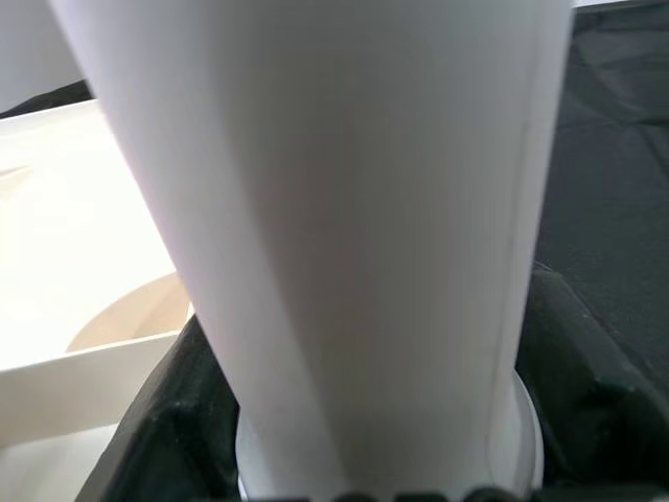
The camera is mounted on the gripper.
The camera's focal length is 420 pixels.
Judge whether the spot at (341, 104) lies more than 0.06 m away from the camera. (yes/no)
No.

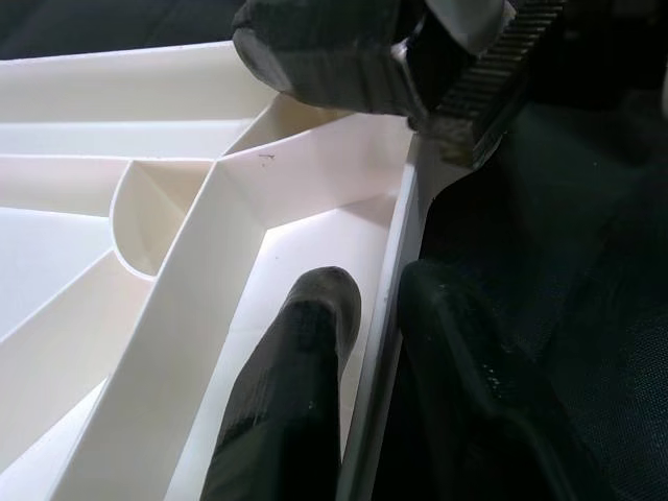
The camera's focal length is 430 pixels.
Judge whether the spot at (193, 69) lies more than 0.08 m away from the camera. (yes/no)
Yes.

